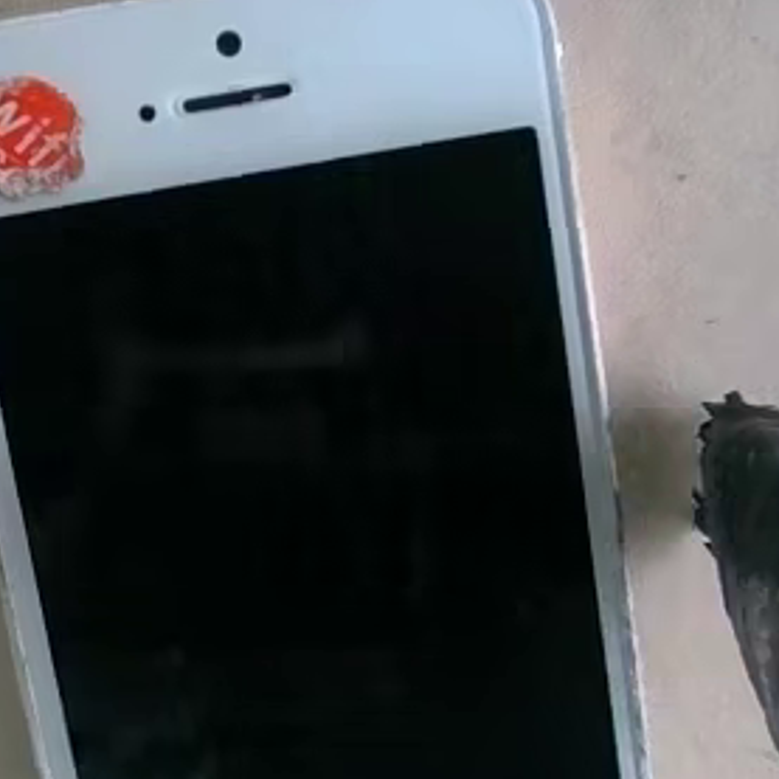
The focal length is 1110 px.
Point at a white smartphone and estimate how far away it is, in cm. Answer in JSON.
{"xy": [285, 535], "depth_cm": 10.1}
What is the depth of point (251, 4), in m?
0.096
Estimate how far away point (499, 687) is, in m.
0.101
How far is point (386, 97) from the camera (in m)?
0.097
